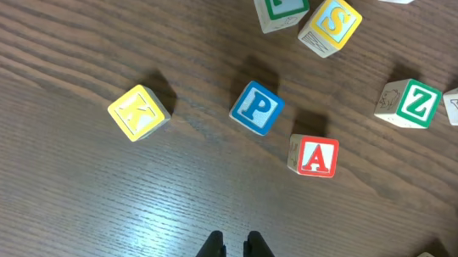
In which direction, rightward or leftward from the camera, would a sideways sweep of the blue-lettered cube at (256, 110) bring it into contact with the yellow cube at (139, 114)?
leftward
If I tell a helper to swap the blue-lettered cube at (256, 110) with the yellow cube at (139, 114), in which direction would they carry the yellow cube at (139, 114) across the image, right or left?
right
